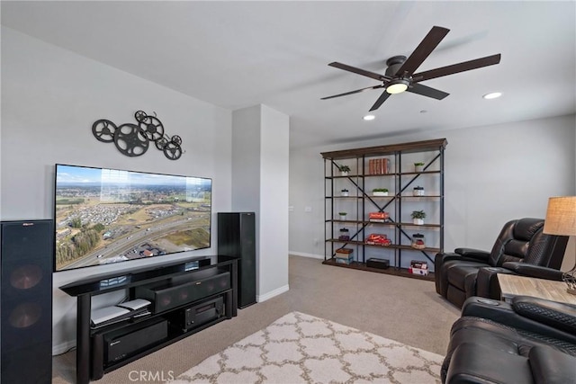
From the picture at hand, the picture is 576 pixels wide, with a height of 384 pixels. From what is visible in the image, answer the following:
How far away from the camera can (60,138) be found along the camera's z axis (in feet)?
7.50

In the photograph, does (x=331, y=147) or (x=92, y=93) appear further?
(x=331, y=147)

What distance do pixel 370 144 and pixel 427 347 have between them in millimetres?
4072

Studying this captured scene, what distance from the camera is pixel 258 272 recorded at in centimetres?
352

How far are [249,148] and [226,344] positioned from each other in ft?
7.44

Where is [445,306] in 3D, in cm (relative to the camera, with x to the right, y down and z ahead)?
(193, 140, 337)

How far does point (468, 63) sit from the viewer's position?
1.95 m

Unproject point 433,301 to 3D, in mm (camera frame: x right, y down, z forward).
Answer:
(1854, 1401, 3520)

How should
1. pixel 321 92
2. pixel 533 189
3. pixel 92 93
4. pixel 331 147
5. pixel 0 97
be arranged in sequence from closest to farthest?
pixel 0 97 → pixel 92 93 → pixel 321 92 → pixel 533 189 → pixel 331 147

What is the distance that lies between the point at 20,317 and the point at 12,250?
0.42 metres

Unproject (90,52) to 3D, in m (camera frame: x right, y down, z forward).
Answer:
(-1.69, -1.20, 2.37)

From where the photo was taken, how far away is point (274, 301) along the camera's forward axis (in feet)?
11.5

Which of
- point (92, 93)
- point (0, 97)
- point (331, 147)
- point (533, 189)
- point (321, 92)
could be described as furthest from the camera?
point (331, 147)

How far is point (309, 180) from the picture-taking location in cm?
641

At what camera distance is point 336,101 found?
11.4 ft

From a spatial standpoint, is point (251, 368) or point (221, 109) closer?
point (251, 368)

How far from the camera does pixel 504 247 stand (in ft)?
11.2

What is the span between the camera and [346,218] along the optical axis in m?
5.95

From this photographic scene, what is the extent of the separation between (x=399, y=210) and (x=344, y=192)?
3.73 ft

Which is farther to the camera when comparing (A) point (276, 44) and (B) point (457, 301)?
(B) point (457, 301)

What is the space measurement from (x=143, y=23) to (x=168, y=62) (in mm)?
553

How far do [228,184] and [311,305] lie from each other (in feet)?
6.21

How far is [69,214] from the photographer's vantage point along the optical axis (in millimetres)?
2246
